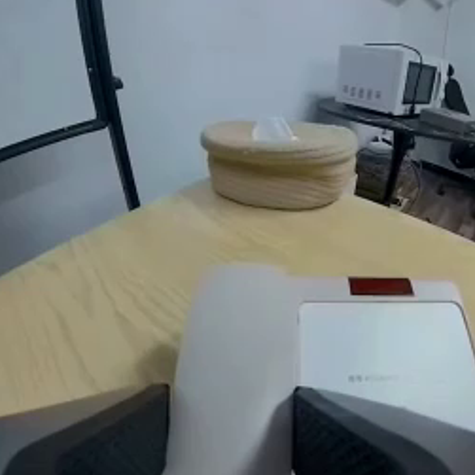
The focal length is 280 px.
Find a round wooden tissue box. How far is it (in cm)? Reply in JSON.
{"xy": [281, 163], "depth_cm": 32.0}
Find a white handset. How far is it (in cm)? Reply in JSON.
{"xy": [241, 349], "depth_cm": 10.7}
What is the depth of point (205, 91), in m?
0.874
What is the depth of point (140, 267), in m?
0.288
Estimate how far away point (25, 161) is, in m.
0.603
